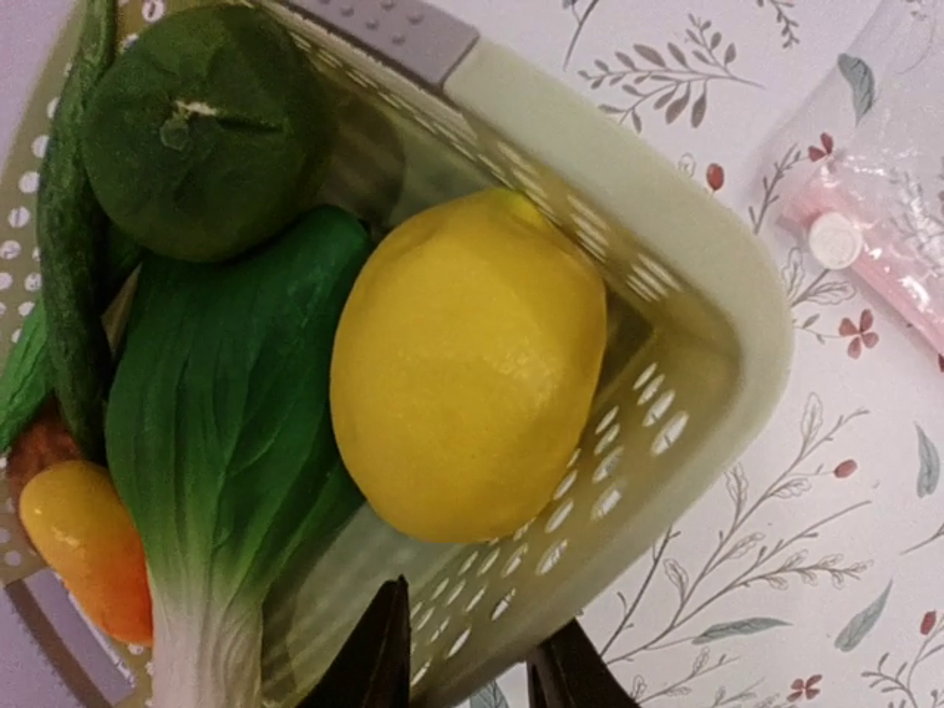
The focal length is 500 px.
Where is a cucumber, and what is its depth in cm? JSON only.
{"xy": [71, 221], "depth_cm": 11.5}
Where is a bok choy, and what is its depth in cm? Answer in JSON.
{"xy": [221, 443], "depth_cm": 12.4}
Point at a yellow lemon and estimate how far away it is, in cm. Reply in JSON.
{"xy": [465, 362], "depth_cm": 9.2}
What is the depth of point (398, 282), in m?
0.096
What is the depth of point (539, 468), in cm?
9.5
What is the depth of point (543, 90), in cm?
6.1
